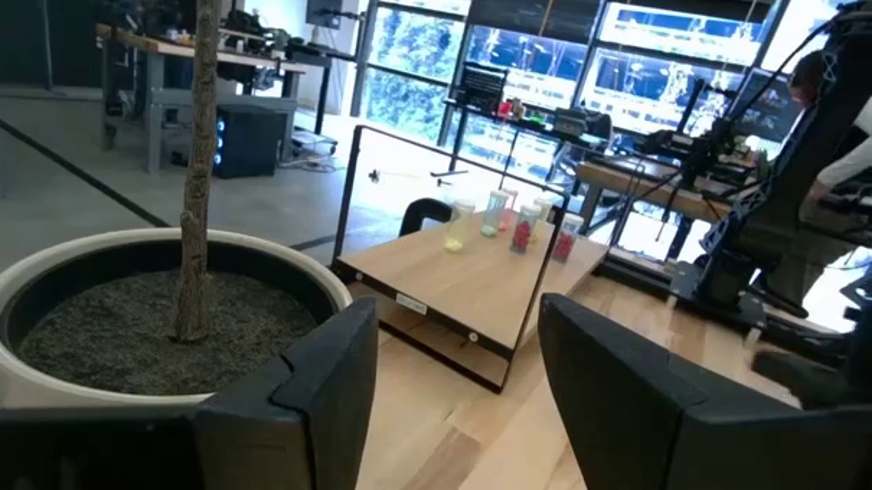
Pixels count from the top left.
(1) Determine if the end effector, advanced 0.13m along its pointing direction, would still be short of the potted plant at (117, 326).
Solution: No.
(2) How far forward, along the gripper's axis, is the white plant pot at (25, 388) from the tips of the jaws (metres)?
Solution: 0.012m.
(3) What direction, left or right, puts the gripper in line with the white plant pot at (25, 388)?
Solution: Left.
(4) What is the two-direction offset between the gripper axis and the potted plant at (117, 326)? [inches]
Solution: Left: 5.1in, then down: 1.6in.
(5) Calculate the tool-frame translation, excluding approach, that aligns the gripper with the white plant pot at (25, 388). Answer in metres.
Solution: Left: 0.122m, then down: 0.031m.
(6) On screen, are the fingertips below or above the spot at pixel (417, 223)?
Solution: Below.
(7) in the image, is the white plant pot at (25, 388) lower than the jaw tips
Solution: Yes.
